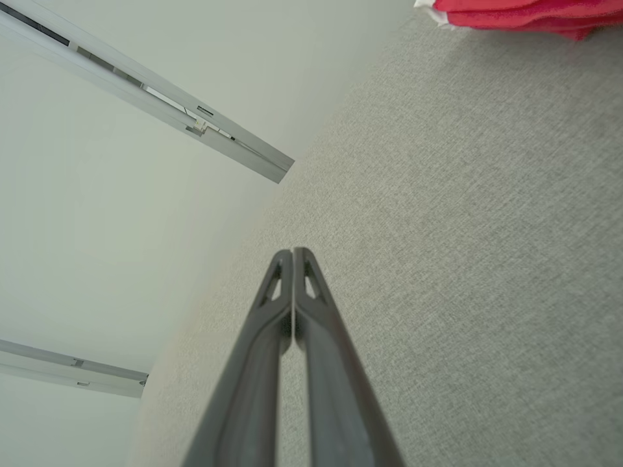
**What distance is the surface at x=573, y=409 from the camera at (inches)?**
5.1 inches from the camera.

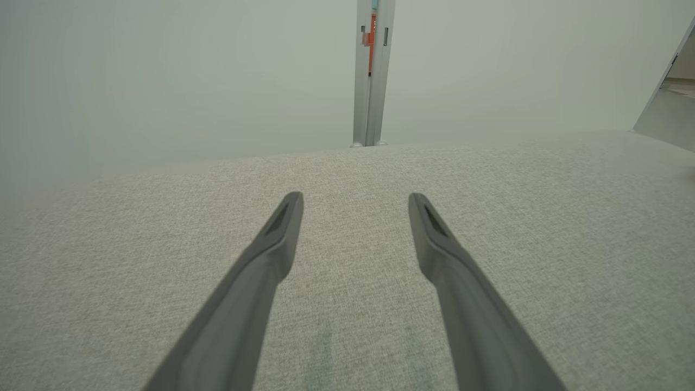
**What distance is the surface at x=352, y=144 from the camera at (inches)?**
27.3 inches from the camera.

